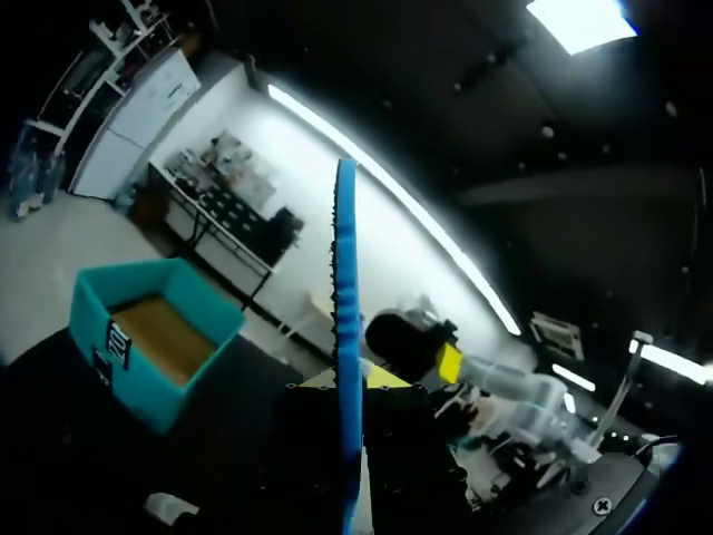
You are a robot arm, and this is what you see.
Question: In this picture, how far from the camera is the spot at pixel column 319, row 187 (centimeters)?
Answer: Its depth is about 292.5 centimeters.

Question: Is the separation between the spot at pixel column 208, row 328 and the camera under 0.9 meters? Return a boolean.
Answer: True

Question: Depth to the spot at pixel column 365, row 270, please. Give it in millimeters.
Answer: Around 3233 millimeters.

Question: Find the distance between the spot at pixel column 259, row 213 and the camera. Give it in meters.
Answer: I'd estimate 2.497 meters.

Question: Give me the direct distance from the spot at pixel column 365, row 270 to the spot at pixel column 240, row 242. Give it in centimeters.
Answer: Best guess: 168.8 centimeters.

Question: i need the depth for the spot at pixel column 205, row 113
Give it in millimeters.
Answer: 2168 millimeters.

